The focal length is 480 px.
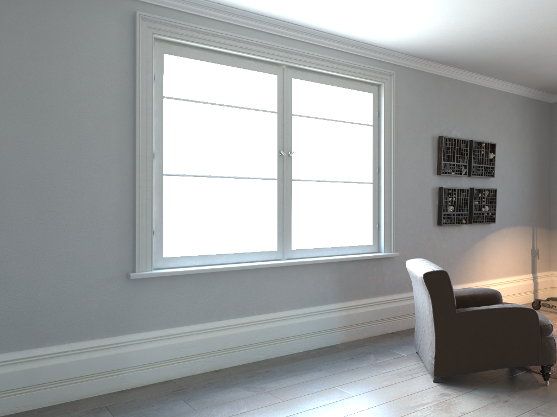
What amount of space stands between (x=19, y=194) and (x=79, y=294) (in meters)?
0.72

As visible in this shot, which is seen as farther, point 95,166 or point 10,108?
point 95,166

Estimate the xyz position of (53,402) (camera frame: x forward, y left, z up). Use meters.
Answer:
(2.97, 1.39, -1.22)

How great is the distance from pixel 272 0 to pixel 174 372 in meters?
2.78

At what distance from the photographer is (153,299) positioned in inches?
133

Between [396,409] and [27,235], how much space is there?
247 cm

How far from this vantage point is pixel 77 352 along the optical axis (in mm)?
3067

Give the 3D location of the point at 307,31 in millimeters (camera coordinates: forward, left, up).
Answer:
(4094, -242, 1476)

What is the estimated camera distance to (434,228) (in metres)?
5.16

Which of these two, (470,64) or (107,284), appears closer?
(107,284)

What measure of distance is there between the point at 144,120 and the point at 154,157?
0.27 metres

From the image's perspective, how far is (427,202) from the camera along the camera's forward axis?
16.7 ft

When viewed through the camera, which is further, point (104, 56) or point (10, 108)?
point (104, 56)

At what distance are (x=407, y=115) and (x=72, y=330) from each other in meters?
3.63

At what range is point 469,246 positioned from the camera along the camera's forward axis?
5.51m

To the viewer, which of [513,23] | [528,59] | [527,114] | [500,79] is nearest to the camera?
[513,23]

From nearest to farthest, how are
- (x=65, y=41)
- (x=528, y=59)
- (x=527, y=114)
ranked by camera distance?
(x=65, y=41), (x=528, y=59), (x=527, y=114)

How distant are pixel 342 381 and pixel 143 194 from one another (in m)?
1.91

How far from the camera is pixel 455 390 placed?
323cm

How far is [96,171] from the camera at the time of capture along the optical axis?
3.16 meters

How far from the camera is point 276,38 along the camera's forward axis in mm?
3982

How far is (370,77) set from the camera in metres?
4.58

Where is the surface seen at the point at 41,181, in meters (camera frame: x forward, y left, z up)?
(2.97, 1.46, 0.15)
